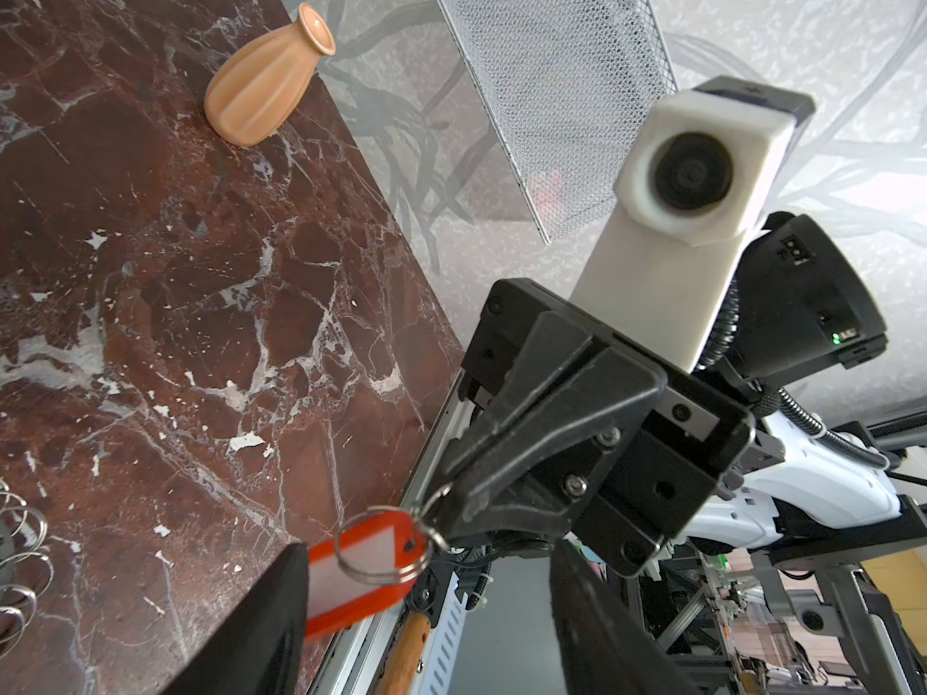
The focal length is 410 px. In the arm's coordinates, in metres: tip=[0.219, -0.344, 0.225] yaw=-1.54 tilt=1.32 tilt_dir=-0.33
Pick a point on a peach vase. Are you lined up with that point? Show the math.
Peach vase: at (259, 84)
Where the gripper would land if it went straight down: (53, 626)
Error right in the image ≈ -0.045 m (as if seen from straight overhead; perspective puts the point's pixel right of the landing spot)
Error up in the image ≈ 0.346 m
Image right, in the arm's axes = (cos(yaw), sin(yaw)) = (cos(-1.54), sin(-1.54)) = (0.031, -1.000)
Image up, in the arm's axes = (-sin(yaw), cos(yaw)) = (1.000, 0.031)
Move = error right × image right + error up × image up = -0.045 × (0.031, -1.000) + 0.346 × (1.000, 0.031) = (0.345, 0.056) m
Goal = tip + move = (0.219, -0.344) + (0.345, 0.056) = (0.564, -0.288) m
Length of the move = √(0.345² + 0.056²) = 0.350 m
Lined up (within 0.02 m)? 0.350 ≥ 0.02, so no
